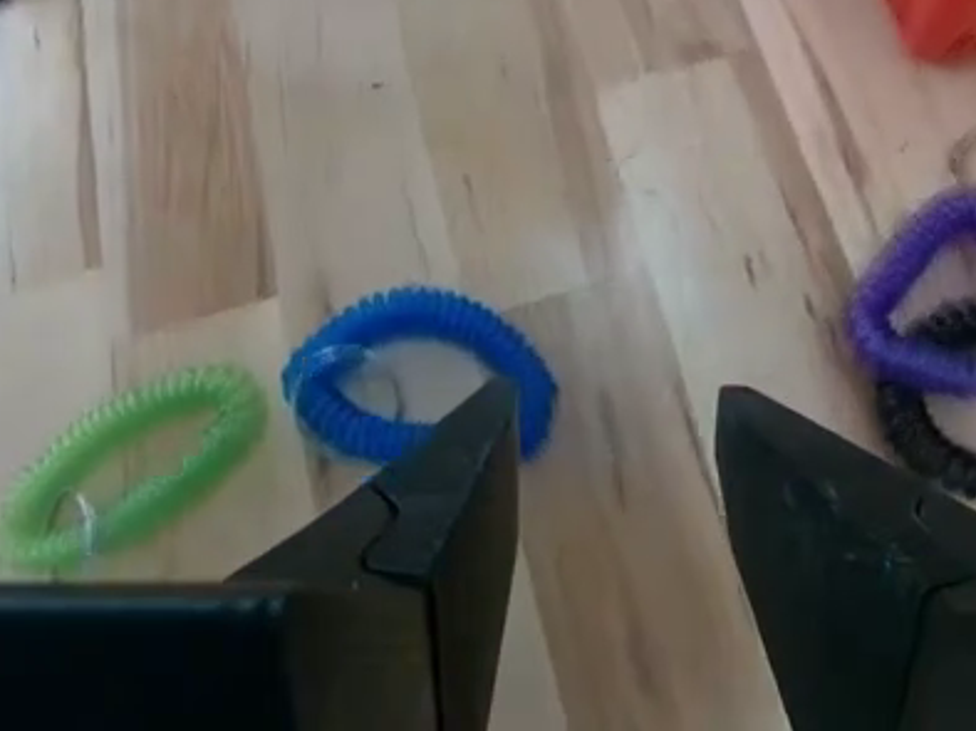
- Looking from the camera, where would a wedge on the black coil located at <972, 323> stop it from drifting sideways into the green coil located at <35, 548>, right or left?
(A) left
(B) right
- (A)
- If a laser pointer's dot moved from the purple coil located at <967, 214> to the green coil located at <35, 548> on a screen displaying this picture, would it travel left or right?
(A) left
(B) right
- (A)
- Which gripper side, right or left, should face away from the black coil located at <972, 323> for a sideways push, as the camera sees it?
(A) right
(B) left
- (B)
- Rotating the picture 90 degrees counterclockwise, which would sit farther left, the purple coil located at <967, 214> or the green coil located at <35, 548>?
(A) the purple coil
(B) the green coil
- (A)
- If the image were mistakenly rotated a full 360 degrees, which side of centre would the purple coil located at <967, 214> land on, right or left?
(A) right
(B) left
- (A)
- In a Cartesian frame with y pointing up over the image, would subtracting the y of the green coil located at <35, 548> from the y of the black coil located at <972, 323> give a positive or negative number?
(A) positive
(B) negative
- (A)
